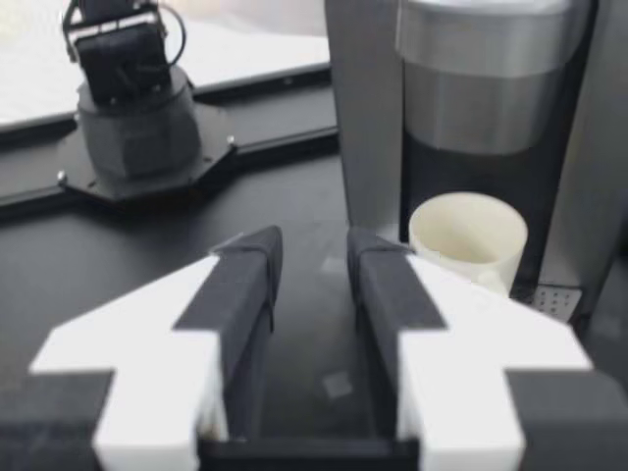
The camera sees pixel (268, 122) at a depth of 800 millimeters.
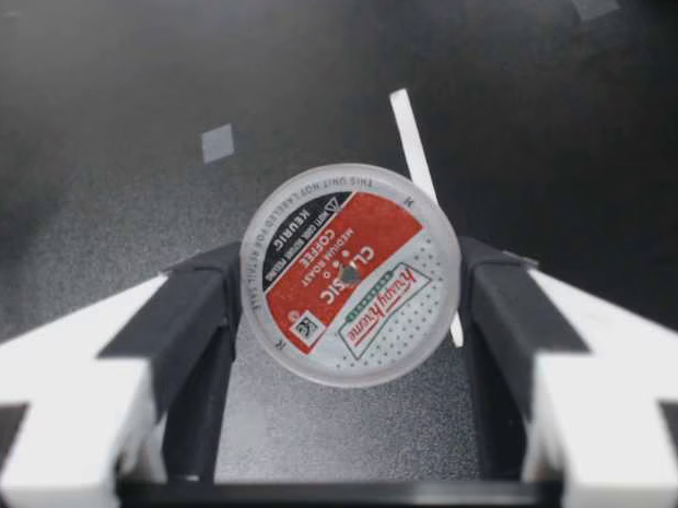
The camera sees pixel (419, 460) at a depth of 284 millimeters.
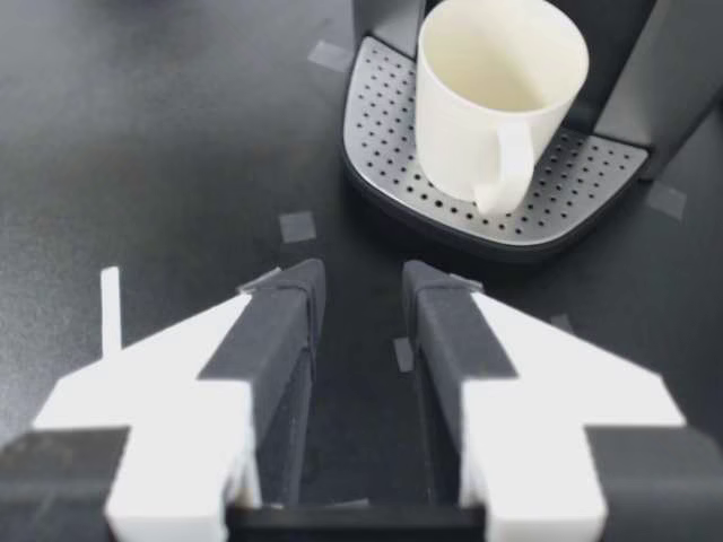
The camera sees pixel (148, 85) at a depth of 468 millimeters.
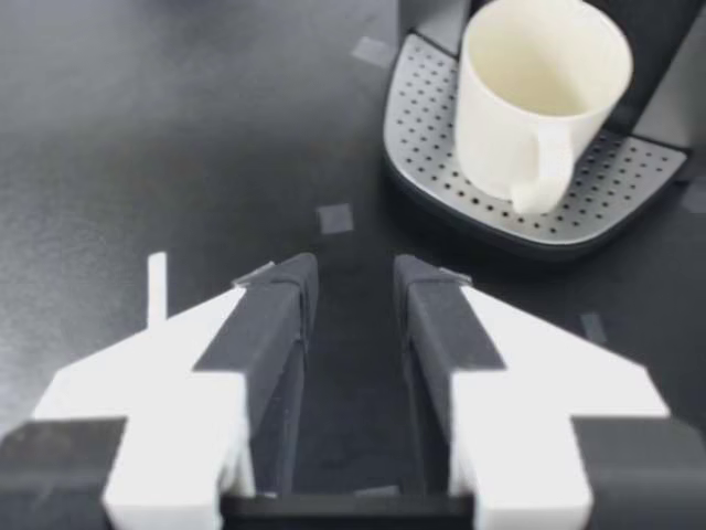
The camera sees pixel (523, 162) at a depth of 348 millimeters.
